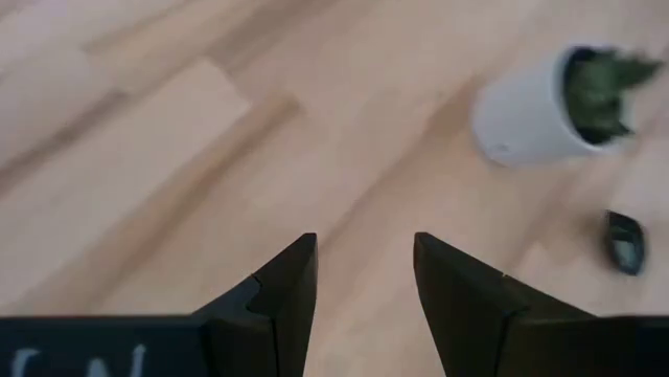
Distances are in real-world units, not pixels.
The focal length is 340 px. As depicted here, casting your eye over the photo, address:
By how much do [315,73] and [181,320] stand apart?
0.711ft

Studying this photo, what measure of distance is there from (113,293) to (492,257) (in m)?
0.263

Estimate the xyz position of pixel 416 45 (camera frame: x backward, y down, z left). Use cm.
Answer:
(-26.0, -11.3, -6.1)

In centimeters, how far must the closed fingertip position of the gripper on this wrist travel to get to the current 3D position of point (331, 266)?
12.0

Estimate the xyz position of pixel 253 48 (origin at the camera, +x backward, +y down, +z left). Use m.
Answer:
(-0.217, -0.092, 0.054)

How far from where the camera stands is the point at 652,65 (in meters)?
0.207

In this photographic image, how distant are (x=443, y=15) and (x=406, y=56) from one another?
5.4 centimetres

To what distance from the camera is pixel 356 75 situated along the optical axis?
0.790ft

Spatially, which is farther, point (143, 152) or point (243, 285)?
point (143, 152)

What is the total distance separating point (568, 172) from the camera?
1.010 ft

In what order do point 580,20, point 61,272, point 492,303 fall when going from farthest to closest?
point 580,20 → point 61,272 → point 492,303

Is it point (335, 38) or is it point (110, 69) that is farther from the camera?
point (335, 38)

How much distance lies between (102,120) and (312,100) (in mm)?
123

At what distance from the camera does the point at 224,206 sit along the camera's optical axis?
20.5 cm

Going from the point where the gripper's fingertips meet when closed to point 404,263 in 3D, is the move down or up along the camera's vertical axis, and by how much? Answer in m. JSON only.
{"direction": "down", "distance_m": 0.032}

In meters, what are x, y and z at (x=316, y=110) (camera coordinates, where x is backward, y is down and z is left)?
(-0.229, -0.055, 0.014)

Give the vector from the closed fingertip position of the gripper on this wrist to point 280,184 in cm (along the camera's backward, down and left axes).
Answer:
(-10.7, -2.4, 4.6)

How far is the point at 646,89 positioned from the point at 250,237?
433 millimetres

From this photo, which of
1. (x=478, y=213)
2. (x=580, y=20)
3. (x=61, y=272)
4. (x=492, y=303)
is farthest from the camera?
(x=580, y=20)

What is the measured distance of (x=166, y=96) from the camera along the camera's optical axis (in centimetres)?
19.8

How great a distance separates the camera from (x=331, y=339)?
0.222 meters

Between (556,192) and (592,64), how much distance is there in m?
0.125

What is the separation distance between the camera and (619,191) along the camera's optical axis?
33.1 centimetres

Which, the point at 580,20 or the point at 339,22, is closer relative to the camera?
the point at 339,22

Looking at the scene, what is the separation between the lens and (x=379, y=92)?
24.6 centimetres

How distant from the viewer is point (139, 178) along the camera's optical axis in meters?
0.190

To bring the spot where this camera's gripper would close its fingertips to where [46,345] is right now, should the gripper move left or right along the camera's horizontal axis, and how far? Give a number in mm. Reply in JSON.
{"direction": "left", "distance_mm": 41}
